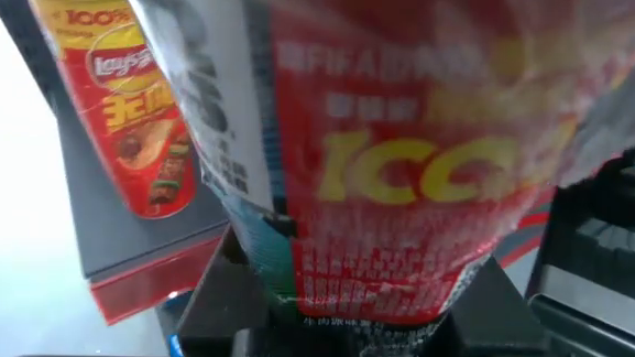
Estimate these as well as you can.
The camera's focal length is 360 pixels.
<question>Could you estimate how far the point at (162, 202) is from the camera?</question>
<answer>315 mm, roughly.</answer>
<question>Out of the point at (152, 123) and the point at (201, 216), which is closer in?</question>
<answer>The point at (152, 123).</answer>
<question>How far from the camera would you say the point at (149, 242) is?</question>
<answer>Around 308 mm.</answer>
